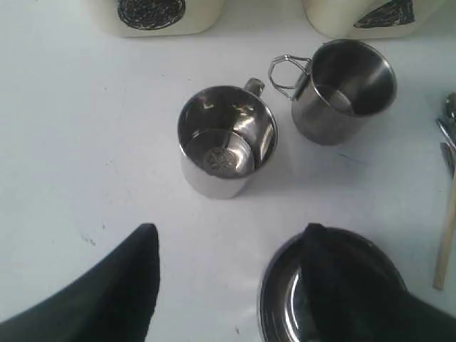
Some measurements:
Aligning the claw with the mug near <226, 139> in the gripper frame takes 0.2 cm left and 3.5 cm down.
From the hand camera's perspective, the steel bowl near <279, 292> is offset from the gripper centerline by 14.0 cm down.
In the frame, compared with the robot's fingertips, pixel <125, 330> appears lower.
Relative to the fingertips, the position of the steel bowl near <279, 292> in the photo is lower.
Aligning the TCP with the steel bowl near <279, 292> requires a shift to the right.
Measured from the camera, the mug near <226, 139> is 34.8 cm away.
